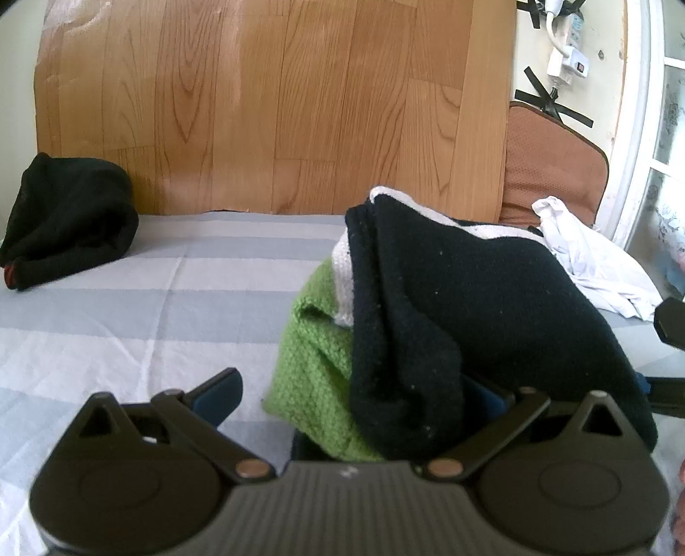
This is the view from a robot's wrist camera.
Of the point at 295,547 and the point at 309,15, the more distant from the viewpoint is the point at 309,15.
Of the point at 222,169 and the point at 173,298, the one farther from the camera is the point at 222,169.
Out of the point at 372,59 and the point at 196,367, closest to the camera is the point at 196,367.
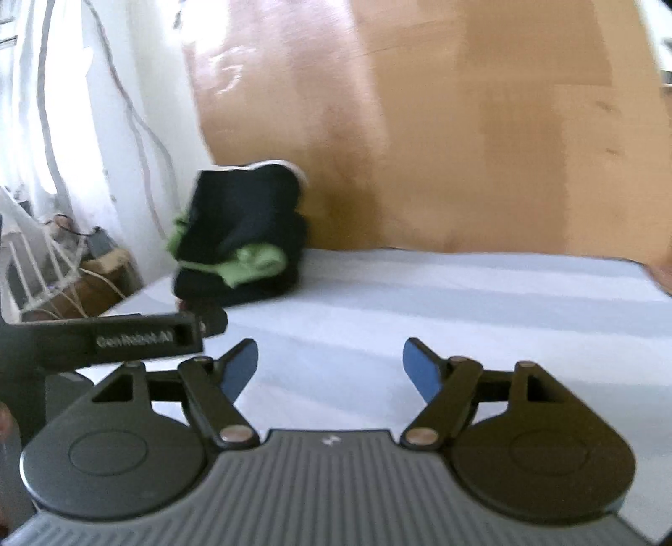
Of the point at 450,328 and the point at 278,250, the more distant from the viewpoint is the point at 278,250.
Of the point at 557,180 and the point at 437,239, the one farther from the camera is the point at 437,239.
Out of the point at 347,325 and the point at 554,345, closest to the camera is the point at 554,345.
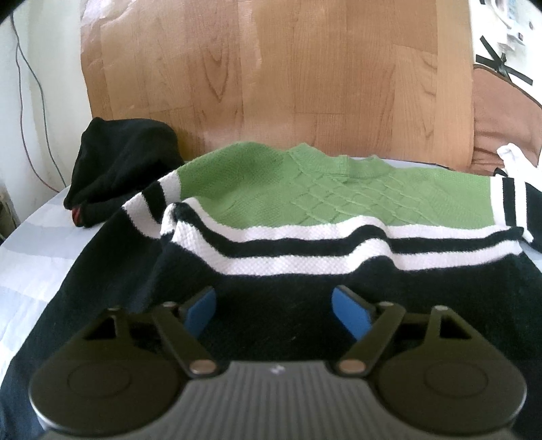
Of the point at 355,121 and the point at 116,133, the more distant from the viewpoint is the point at 355,121.
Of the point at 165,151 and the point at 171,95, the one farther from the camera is the point at 171,95.
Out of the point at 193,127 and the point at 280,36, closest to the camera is the point at 280,36.
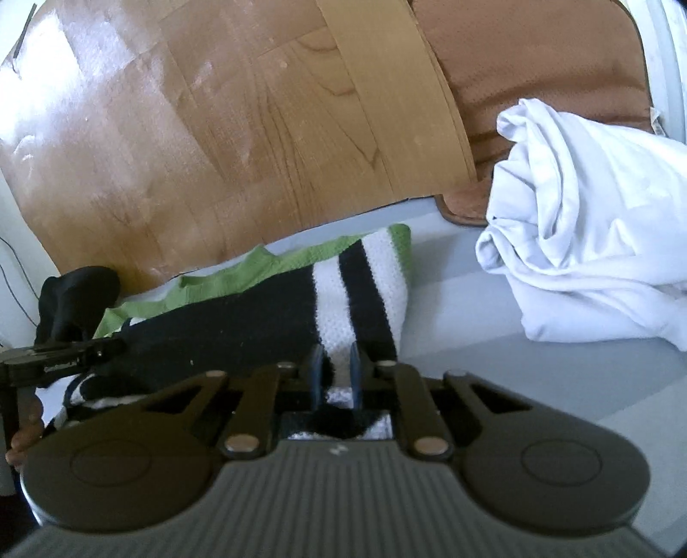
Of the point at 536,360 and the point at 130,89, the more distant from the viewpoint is the point at 130,89.
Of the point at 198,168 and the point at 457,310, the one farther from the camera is the point at 198,168.
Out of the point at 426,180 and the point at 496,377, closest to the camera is the point at 496,377.
